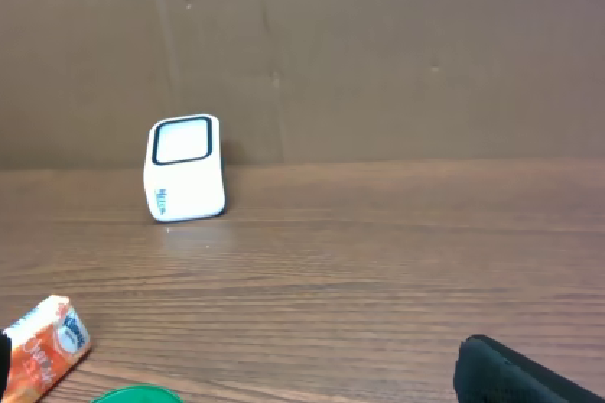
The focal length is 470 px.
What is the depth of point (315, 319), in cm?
36.4
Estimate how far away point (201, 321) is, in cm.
38.5
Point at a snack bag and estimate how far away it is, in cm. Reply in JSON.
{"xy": [51, 340], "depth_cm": 33.6}
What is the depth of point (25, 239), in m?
0.57
